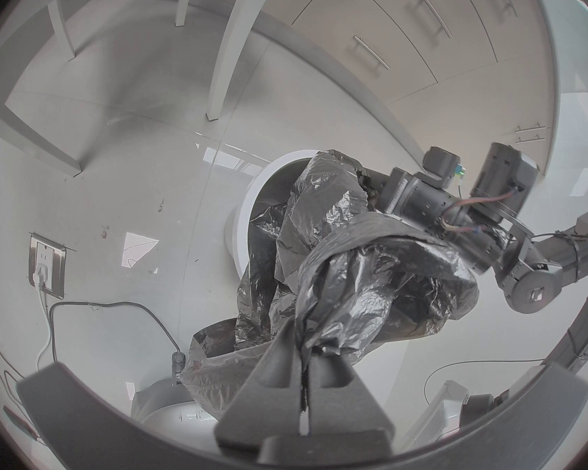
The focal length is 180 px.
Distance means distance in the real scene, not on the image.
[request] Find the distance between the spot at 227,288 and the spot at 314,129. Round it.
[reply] 52 cm
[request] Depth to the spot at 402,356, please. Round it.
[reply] 97 cm
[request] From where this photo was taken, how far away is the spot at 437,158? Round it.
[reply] 15 cm
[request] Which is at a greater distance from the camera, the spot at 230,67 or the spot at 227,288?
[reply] The spot at 227,288
